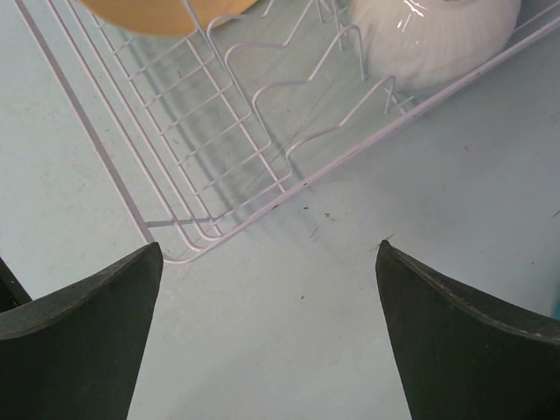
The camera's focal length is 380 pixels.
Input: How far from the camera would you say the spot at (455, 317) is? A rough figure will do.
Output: 9 centimeters or so.
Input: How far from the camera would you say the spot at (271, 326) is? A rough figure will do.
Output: 31 centimeters or so.
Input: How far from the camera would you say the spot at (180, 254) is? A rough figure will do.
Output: 33 centimeters or so.
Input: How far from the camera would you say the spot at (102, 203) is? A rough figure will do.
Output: 34 centimeters or so.
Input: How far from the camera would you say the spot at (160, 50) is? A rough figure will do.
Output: 35 centimeters or so.
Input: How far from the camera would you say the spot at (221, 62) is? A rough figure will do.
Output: 33 centimeters or so.
